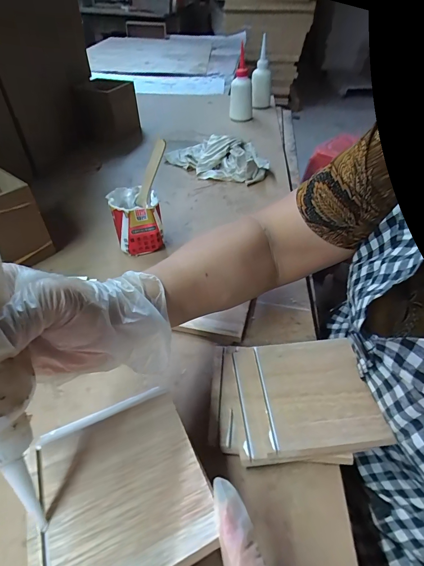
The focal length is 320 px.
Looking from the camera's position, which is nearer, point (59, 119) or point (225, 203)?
point (225, 203)

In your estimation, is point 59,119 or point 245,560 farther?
point 59,119

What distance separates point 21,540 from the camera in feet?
0.758

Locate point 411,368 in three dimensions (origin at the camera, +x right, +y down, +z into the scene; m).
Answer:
(0.128, 0.055, 0.208)

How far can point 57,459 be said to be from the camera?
225 mm

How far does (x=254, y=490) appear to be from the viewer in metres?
0.255

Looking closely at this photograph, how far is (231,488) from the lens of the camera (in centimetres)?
20.7

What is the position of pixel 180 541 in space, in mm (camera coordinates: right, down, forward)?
(-18, 152, 191)

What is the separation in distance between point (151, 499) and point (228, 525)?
5.2cm

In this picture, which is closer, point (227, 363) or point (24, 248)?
point (227, 363)

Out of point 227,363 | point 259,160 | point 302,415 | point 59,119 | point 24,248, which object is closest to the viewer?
point 302,415

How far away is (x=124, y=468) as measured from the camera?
22.1 centimetres

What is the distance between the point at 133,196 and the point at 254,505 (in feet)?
1.320

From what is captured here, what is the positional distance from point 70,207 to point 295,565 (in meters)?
0.577

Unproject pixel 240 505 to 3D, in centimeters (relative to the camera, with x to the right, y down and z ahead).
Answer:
(1.8, 13.7, 19.9)

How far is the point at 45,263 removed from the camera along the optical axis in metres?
0.458

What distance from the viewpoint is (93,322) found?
0.647ft

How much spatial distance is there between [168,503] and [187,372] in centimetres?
13.8

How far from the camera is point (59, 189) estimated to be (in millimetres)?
635

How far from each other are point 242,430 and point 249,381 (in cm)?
4.7

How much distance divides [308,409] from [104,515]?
7.00 inches

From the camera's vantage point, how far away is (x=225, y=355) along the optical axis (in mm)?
340

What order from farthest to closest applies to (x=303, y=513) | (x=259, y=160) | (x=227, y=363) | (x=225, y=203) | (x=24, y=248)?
(x=259, y=160) → (x=225, y=203) → (x=24, y=248) → (x=227, y=363) → (x=303, y=513)
